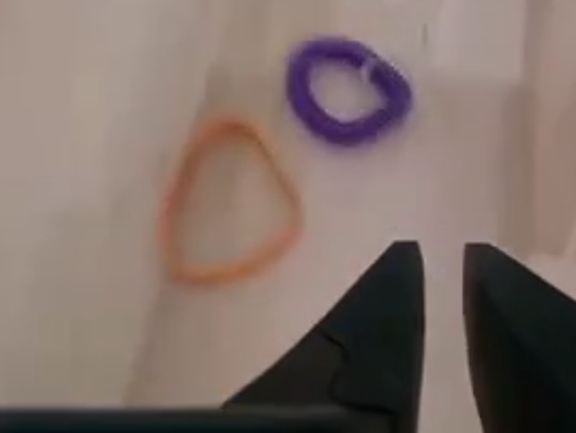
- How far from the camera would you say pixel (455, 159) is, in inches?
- 11.1 inches
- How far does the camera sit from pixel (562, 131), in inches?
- 11.4 inches
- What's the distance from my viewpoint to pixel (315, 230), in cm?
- 27.0 centimeters
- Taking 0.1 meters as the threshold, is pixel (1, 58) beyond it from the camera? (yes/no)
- Yes
